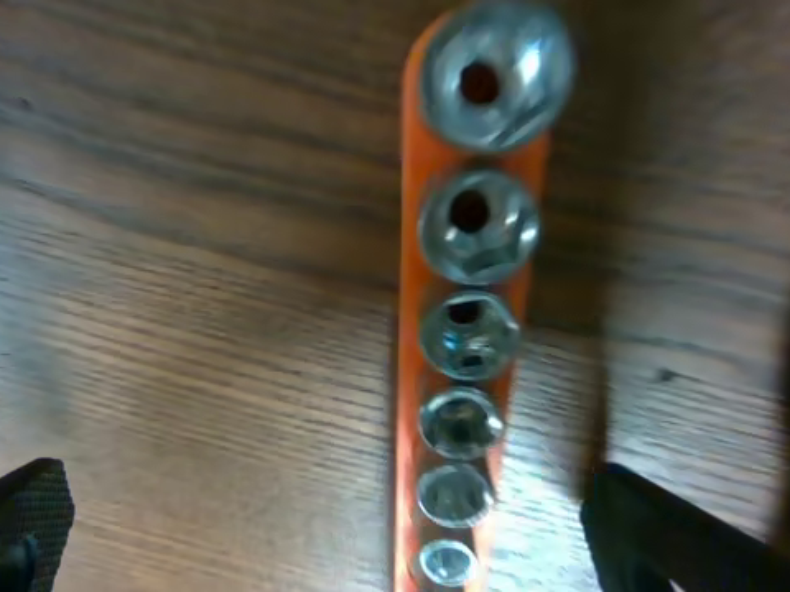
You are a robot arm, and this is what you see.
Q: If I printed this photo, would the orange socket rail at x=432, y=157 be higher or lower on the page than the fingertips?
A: higher
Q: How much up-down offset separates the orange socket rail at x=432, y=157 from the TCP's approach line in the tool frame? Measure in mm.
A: up 59
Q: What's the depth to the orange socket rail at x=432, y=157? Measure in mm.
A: 67
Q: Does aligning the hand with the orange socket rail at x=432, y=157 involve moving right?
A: yes
